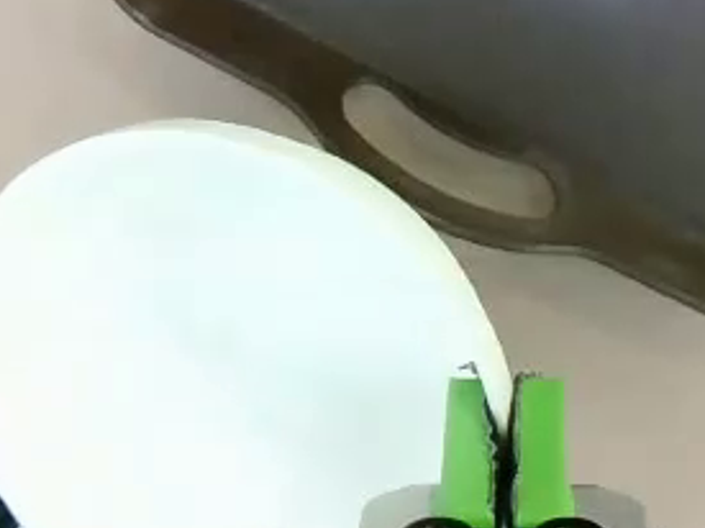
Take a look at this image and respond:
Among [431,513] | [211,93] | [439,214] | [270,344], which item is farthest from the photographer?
[211,93]

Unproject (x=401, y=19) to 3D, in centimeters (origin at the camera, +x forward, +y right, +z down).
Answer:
(31.7, 1.6, -8.5)

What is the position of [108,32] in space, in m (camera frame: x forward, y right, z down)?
(0.331, -0.092, -0.084)

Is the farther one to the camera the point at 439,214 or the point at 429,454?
the point at 439,214

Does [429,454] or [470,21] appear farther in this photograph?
[470,21]

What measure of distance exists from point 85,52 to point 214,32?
6.0 centimetres

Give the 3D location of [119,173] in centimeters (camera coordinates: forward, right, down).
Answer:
(16.6, -4.3, -1.6)

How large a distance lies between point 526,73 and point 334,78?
68mm

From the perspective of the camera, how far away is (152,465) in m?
0.188

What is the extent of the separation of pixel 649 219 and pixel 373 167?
109 mm

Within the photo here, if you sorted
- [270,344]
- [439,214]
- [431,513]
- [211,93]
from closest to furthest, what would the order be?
[431,513]
[270,344]
[439,214]
[211,93]

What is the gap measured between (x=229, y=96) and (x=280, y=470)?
18.4 centimetres

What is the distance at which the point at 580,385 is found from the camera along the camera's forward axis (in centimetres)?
36.8

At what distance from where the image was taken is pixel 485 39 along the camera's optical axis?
317 millimetres

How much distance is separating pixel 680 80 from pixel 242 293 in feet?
0.692

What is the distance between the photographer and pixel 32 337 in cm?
17.9

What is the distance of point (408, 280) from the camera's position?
16.2 cm

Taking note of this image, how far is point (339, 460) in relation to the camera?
7.19 inches

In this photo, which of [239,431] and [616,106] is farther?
[616,106]

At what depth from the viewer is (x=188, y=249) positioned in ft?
0.559

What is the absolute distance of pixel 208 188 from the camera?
0.541 ft

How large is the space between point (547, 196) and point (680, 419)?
0.120m

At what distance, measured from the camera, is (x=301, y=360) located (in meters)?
0.174
